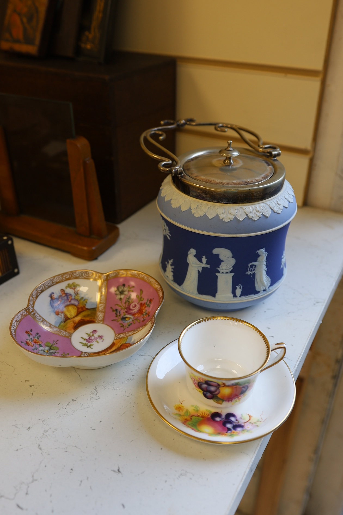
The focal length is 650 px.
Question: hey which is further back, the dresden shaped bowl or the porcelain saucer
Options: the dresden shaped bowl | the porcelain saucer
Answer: the dresden shaped bowl

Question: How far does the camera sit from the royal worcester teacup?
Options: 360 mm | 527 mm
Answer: 527 mm

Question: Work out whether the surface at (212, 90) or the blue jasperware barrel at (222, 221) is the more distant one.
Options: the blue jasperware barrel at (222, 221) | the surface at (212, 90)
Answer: the surface at (212, 90)

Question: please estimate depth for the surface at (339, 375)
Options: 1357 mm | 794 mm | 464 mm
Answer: 794 mm

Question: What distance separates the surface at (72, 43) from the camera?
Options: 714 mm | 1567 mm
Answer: 714 mm

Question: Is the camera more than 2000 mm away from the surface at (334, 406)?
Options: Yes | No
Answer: No

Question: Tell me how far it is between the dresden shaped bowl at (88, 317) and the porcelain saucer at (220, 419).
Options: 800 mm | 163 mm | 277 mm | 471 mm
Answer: 163 mm

